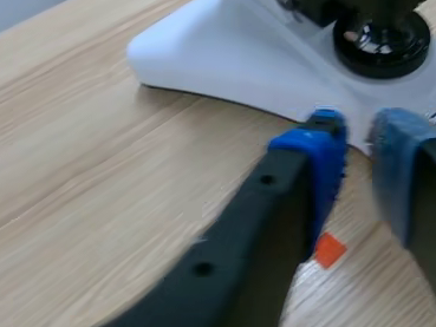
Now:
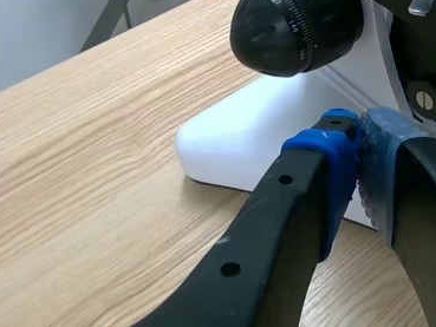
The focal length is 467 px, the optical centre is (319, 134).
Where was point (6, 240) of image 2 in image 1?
[4, 131]
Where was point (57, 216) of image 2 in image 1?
[42, 115]
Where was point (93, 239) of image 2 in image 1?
[68, 129]
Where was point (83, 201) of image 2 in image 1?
[62, 104]
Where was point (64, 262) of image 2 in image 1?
[45, 145]
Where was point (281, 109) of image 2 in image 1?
[202, 21]
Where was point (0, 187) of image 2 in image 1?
[1, 96]
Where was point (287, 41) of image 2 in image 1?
out of view
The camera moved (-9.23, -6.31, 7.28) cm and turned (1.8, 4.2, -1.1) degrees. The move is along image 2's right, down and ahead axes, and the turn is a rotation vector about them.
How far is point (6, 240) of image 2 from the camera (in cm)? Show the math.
Same point in image 1: (4, 131)
Lens distortion: too large to triangulate
Depth by eye ≈ 29.2 cm
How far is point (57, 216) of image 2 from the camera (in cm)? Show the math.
Same point in image 1: (42, 115)
Lens distortion: small
Without the rotation = (42, 115) rotated by (-1.8, -4.2, 1.1) degrees = (-6, 123)
Shift in y = 123 − 216 = -93 px
Pixels from centre = 123 − 134 = -11 px
Depth = (focal length × move down − pixels from centre × move ahead) / shift = (467 × (-6.31) − (-11) × 7.28) / (-93) = (-2946.77 − (-80.08)) / (-93) = -2866.69 / (-93) = 30.8 cm
